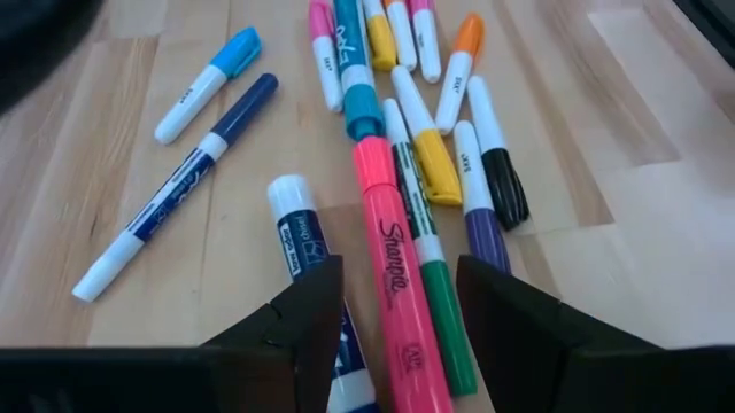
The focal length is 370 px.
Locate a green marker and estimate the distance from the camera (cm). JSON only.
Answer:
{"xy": [442, 310], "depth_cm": 13.4}

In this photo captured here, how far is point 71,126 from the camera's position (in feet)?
0.67

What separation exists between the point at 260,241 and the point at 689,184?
0.628ft

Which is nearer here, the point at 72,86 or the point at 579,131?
the point at 579,131

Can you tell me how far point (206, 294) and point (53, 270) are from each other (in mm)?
73

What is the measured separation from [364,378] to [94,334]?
111mm

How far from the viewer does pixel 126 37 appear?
239mm

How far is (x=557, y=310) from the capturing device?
0.07m

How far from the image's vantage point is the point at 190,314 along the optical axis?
0.15 meters

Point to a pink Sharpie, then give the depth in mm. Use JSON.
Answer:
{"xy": [396, 246], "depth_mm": 141}

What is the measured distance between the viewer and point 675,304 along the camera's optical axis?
139 millimetres

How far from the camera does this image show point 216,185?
178 mm

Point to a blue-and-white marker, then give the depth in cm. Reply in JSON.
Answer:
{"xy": [301, 234], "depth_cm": 14.3}

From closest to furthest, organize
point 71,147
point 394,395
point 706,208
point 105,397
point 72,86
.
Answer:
point 105,397 < point 394,395 < point 706,208 < point 71,147 < point 72,86

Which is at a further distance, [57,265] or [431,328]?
[57,265]

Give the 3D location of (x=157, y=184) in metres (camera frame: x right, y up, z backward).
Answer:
(-0.104, 0.013, -0.181)

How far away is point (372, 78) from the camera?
0.19 meters

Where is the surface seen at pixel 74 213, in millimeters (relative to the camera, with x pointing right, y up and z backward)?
(-141, -2, -175)

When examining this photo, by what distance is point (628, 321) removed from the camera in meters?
0.14

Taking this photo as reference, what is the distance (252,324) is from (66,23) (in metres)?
0.30
